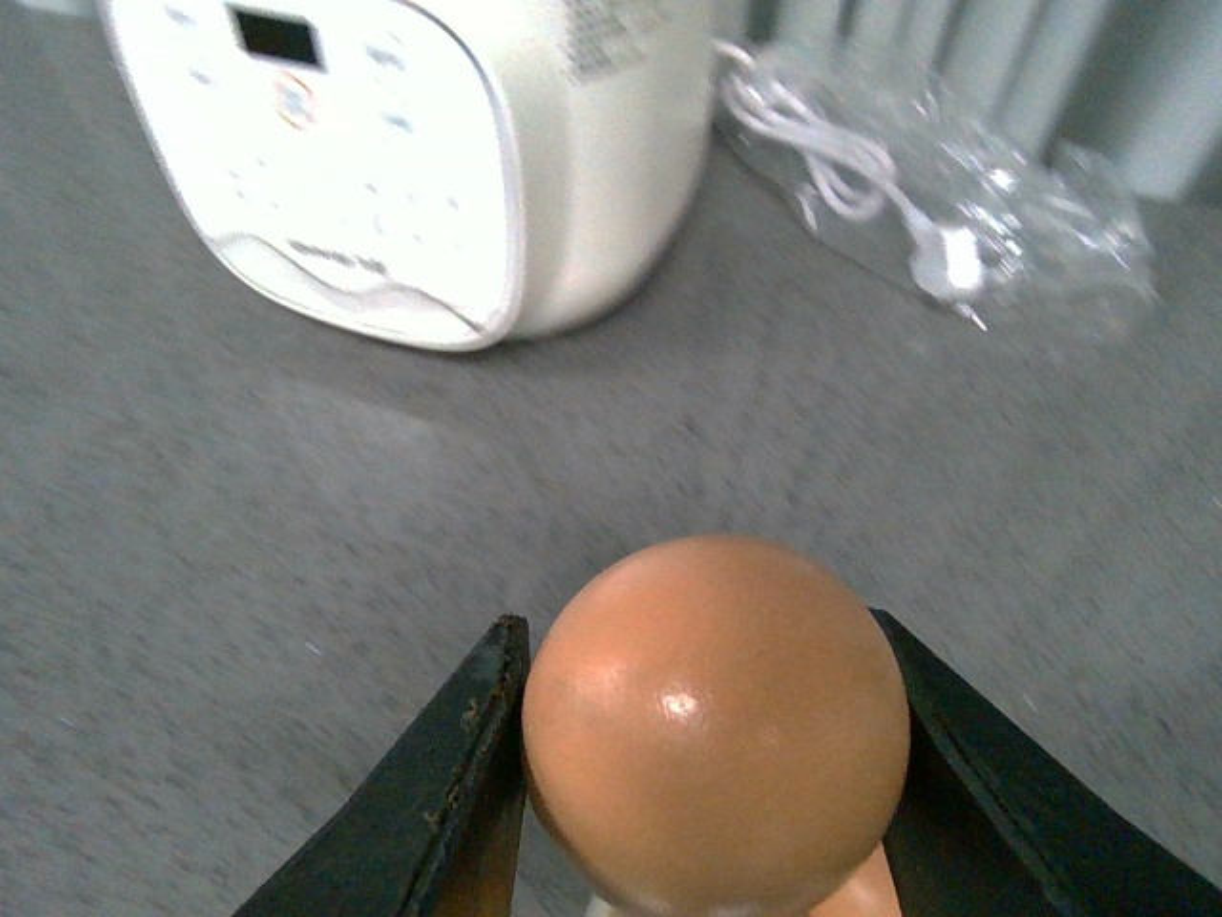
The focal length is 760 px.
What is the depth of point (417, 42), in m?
0.21
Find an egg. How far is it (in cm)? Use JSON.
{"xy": [715, 707], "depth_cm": 7.2}
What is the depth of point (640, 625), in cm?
7.7
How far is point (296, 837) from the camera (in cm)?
20.7
